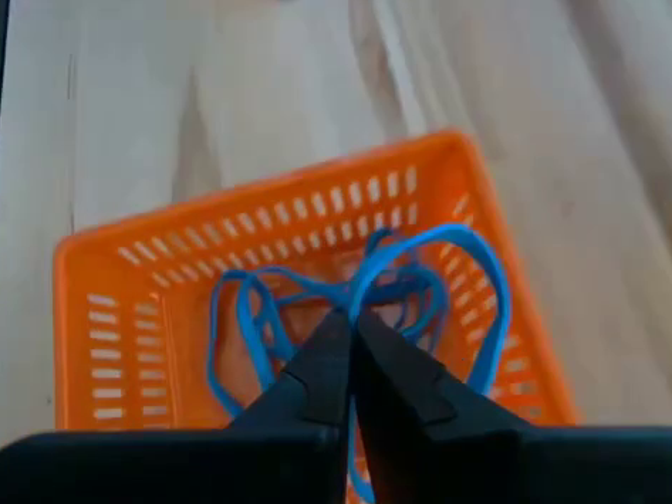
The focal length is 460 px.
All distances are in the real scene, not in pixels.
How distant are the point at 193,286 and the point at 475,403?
16.2 centimetres

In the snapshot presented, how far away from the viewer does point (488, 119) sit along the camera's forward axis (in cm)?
21.7

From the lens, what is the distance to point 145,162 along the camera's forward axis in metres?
0.235

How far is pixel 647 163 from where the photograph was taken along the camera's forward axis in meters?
0.201

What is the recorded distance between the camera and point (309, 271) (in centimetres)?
20.2

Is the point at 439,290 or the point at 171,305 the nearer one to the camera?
the point at 439,290

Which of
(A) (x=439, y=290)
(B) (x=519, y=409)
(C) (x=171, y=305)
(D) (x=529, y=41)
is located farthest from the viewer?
(D) (x=529, y=41)

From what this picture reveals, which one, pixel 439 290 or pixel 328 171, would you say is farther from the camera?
pixel 439 290

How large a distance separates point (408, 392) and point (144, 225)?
4.95 inches

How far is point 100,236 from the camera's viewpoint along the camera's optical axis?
16.1cm

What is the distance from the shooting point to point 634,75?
214 mm

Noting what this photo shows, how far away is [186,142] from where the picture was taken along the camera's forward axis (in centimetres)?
23.5

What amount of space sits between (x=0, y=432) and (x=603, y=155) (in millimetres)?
297

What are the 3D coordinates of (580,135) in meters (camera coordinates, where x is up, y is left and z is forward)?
(0.052, -0.108, 0.209)

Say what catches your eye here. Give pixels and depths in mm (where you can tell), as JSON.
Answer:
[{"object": "orange basket", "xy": [132, 267], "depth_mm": 181}, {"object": "blue rubber band", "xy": [472, 274]}]

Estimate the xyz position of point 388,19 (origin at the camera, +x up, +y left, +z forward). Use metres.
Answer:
(0.122, -0.027, 0.242)

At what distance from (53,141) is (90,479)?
269 millimetres

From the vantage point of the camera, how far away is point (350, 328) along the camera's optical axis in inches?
3.66
